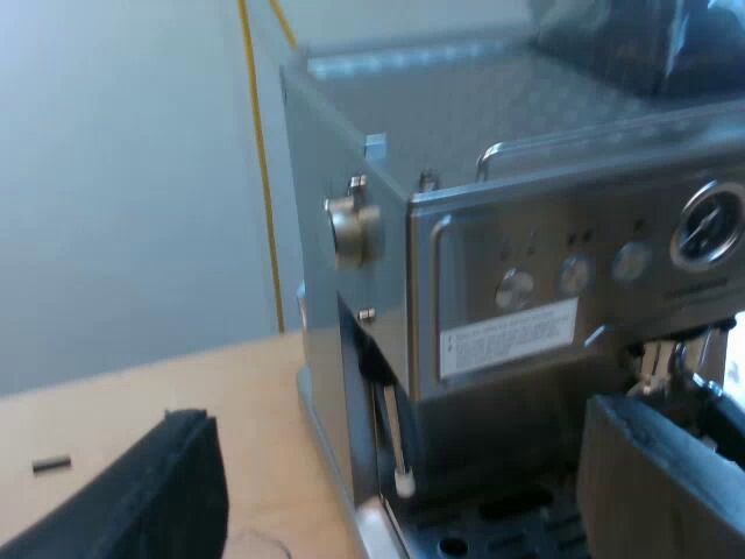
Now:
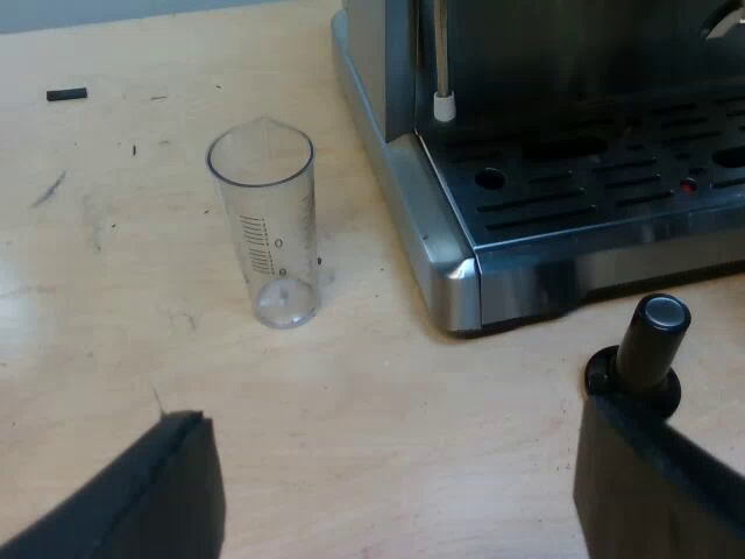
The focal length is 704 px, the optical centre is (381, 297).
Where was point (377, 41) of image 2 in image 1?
[340, 426]
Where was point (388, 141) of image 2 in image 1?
[356, 507]
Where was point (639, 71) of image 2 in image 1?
[570, 421]
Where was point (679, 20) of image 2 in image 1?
[595, 380]
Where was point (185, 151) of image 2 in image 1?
hidden
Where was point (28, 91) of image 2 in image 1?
[15, 463]
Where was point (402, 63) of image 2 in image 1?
[363, 445]
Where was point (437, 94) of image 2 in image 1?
[397, 471]
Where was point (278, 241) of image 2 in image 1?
out of view
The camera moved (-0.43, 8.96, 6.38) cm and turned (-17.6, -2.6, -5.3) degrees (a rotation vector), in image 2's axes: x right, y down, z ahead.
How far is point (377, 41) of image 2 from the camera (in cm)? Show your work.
Match in image 1: (340, 426)
Lens distortion: small
Without the rotation = (340, 426) rotated by (17.6, 2.6, 5.3) degrees = (371, 205)
Disparity in y = 205 − 41 = 164 px
Pixels from centre = 205 − 297 = -92 px
Depth = (focal length × move down − pixels from centre × move ahead) ÷ disparity = (704 × 8.96 − (-92) × 6.38) ÷ 164 = (6307.84 − (-586.96)) ÷ 164 = 6894.8 ÷ 164 = 42.0 cm
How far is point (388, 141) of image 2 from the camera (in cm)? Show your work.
Match in image 1: (356, 507)
Lens distortion: small
Without the rotation = (356, 507) rotated by (17.6, 2.6, 5.3) degrees = (380, 283)
Disparity in y = 283 − 141 = 142 px
Pixels from centre = 283 − 297 = -14 px
Depth = (focal length × move down − pixels from centre × move ahead) ÷ disparity = (704 × 8.96 − (-14) × 6.38) ÷ 142 = (6307.84 − (-89.32)) ÷ 142 = 6397.16 ÷ 142 = 45.1 cm
